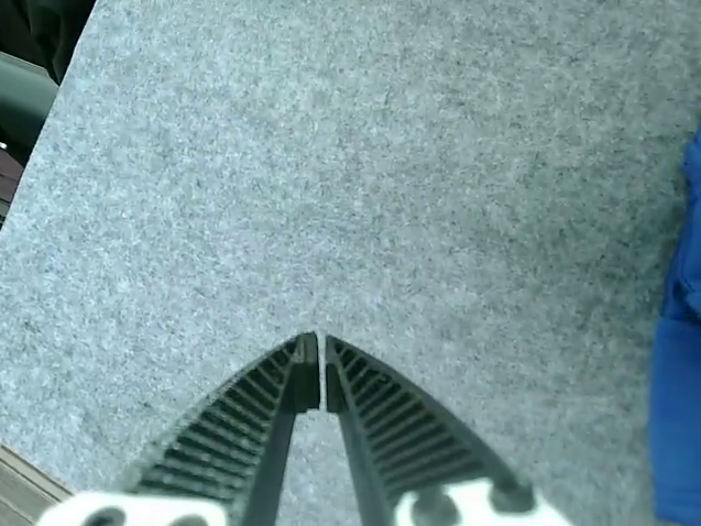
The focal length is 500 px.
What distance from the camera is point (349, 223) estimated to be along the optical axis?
296 mm

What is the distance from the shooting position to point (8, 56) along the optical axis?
21.85 inches

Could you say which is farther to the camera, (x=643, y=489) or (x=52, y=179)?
(x=52, y=179)

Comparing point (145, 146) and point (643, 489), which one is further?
point (145, 146)

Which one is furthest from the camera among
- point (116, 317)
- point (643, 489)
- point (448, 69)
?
point (116, 317)

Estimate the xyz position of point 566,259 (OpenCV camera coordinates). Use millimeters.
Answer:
(115, -2, 266)

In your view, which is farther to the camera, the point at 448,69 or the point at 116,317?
the point at 116,317

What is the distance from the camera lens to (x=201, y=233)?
31.9 cm

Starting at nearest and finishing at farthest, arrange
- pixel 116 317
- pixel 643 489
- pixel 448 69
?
pixel 643 489 < pixel 448 69 < pixel 116 317

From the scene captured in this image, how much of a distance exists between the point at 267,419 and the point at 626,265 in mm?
227

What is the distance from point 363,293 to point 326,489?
116 mm

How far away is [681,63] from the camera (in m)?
0.258

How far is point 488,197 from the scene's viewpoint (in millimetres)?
278

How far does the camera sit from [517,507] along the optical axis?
0.242 ft

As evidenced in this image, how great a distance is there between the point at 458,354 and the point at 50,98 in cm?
56.0

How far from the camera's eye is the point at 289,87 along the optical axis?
31.1 centimetres

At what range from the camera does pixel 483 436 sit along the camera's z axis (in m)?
0.271

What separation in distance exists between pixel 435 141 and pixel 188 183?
160 millimetres

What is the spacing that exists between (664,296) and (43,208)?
0.391 metres

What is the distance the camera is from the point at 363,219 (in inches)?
11.58

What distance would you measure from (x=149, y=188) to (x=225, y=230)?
63 millimetres

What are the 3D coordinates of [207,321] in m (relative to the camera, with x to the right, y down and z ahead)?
(-0.091, 0.037, 0.314)

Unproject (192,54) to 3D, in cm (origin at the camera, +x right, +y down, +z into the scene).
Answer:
(-10.5, -13.8, 32.9)
